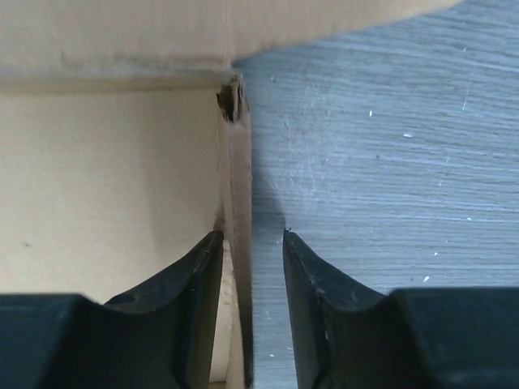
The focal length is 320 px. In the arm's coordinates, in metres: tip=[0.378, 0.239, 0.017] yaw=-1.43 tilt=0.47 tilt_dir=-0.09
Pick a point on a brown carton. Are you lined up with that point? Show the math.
Brown carton: pixel (125, 158)
Going straight down, the gripper lands at: (250, 236)
Offset right in the picture ≈ -0.050 m
Offset up in the picture ≈ 0.039 m
Picture right, in the arm's axes = (cos(yaw), sin(yaw)) = (cos(-1.43), sin(-1.43)) = (0.140, -0.990)
Picture up, in the arm's axes = (-sin(yaw), cos(yaw)) = (0.990, 0.140)
Move = offset right × picture right + offset up × picture up = -0.050 × (0.140, -0.990) + 0.039 × (0.990, 0.140) = (0.032, 0.055) m
Goal = tip + move = (0.378, 0.239) + (0.032, 0.055) = (0.410, 0.294) m
Distance to move = √(0.032² + 0.055²) = 0.064 m
Lined up (within 0.02 m)? 0.064 ≥ 0.02, so no
